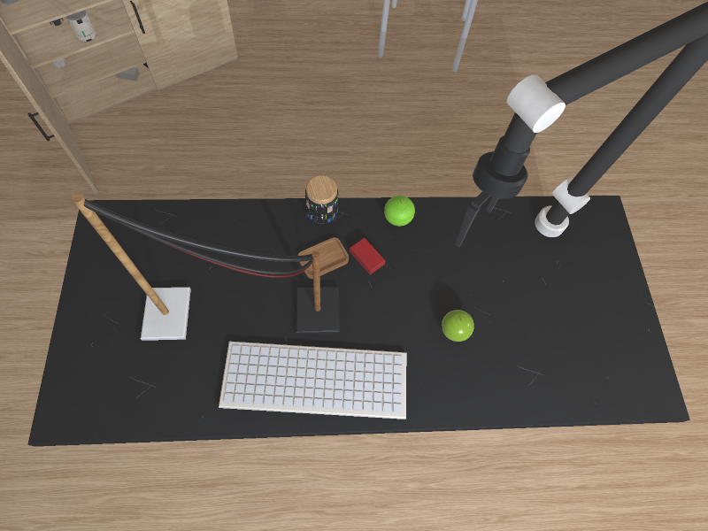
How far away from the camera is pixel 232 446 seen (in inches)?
70.66

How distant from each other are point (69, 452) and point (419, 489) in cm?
118.8

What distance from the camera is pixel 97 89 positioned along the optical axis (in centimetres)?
244.1

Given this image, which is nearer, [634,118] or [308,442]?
[634,118]

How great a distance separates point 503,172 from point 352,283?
1.488ft

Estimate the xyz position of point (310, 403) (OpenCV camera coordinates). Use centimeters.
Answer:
(-8.4, 26.3, 99.9)

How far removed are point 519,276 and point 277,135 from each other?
1.552m

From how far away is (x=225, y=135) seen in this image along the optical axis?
237.4 cm

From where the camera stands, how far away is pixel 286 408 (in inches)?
39.20

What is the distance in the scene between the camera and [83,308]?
1077 millimetres

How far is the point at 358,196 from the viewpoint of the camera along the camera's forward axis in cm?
226.7

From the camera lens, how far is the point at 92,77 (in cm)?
226.3

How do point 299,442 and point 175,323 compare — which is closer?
point 175,323

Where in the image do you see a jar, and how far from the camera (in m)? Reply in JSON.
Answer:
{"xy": [321, 199], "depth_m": 1.107}

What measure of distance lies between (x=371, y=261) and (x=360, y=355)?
209 millimetres

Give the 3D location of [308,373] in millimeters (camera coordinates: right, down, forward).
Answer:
(-89, 211, 1024)

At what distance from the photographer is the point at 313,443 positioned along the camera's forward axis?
1.812 meters

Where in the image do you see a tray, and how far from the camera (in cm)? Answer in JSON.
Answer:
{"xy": [328, 257], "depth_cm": 115.3}

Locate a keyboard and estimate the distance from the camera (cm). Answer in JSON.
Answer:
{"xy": [314, 380], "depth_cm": 102.1}

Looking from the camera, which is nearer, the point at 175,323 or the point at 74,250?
the point at 175,323

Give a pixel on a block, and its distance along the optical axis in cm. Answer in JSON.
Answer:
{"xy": [367, 256], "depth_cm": 113.8}
